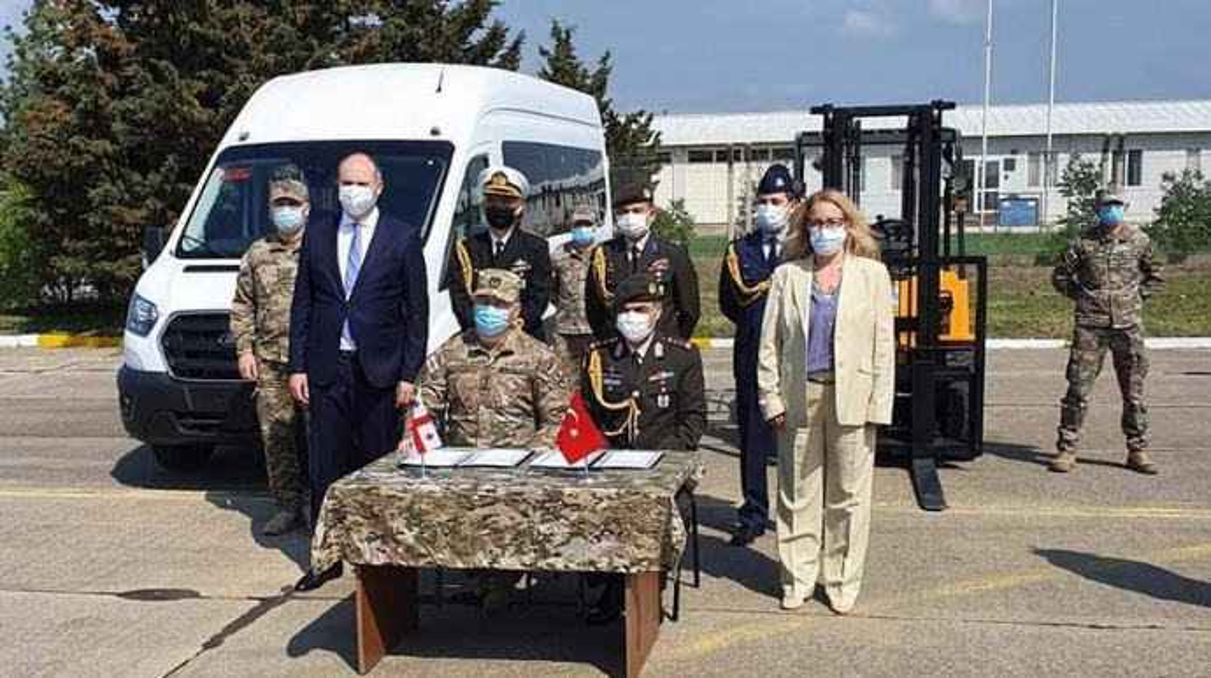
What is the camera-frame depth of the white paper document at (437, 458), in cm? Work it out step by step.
Edges: (404, 457), (469, 457)
Actual size across the view ≈ 25.7 cm
Size in pixels = 469 - 404 = 65 px
Focal length ≈ 1290 px
Distance = focal length · actual size / size in pixels = 1290 · 25.7 / 65 = 510.0 cm
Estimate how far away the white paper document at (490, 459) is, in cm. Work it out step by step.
Edges: (458, 464), (531, 451)
Actual size across the view ≈ 29.5 cm
Size in pixels = √((531 - 458)² + (464 - 451)²) = 74 px
Distance = focal length · actual size / size in pixels = 1290 · 29.5 / 74 = 514.3 cm
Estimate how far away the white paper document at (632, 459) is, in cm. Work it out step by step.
Edges: (596, 460), (659, 461)
Actual size across the view ≈ 24.6 cm
Size in pixels = √((659 - 596)² + (461 - 460)²) = 63 px
Distance = focal length · actual size / size in pixels = 1290 · 24.6 / 63 = 503.7 cm
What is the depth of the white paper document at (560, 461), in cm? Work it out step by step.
Edges: (530, 459), (598, 459)
Actual size across the view ≈ 26.3 cm
Size in pixels = 598 - 530 = 68 px
Distance = focal length · actual size / size in pixels = 1290 · 26.3 / 68 = 498.9 cm
